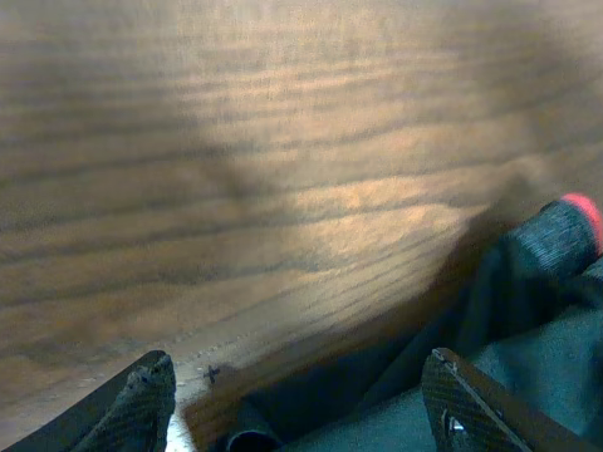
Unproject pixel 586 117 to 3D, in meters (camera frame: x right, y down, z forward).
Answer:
(0.187, -0.071, 0.266)

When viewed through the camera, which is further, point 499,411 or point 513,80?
point 513,80

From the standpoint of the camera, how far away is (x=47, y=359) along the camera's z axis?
0.12 m

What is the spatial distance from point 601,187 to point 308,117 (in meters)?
0.21

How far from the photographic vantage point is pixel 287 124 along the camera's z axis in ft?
0.55

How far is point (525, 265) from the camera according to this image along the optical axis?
18.7cm

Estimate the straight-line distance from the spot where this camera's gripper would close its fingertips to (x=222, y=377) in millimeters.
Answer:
55

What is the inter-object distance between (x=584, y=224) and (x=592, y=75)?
5.68 inches

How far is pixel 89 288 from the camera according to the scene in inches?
5.04

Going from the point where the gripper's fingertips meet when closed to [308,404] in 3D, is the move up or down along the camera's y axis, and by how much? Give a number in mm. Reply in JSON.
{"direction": "down", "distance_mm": 33}

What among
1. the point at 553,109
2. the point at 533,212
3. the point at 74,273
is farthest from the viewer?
the point at 553,109

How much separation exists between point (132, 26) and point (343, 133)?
0.303 feet

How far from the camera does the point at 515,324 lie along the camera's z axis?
0.598 ft

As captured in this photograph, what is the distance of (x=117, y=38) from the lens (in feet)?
0.48

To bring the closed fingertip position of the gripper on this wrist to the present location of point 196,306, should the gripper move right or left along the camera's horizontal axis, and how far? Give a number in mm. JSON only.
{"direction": "left", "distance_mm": 35}

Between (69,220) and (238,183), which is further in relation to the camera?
(238,183)

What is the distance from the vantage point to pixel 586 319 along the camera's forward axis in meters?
0.18

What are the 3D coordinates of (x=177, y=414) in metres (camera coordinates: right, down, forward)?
(-0.040, 0.062, 0.132)

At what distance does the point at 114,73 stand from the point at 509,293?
0.19 m

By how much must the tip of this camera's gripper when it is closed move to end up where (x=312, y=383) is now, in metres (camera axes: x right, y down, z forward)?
(0.005, 0.025, 0.058)

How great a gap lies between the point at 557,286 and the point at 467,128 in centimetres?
9.0

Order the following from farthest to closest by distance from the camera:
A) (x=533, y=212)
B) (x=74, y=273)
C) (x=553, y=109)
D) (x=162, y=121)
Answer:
1. (x=553, y=109)
2. (x=533, y=212)
3. (x=162, y=121)
4. (x=74, y=273)

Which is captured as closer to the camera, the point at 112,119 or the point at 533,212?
the point at 112,119

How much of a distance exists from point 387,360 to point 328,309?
0.113 feet

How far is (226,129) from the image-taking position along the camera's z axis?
15.7 cm

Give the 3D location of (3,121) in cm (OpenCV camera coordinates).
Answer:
(-9.3, -3.3, 12.6)

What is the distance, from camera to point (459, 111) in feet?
0.70
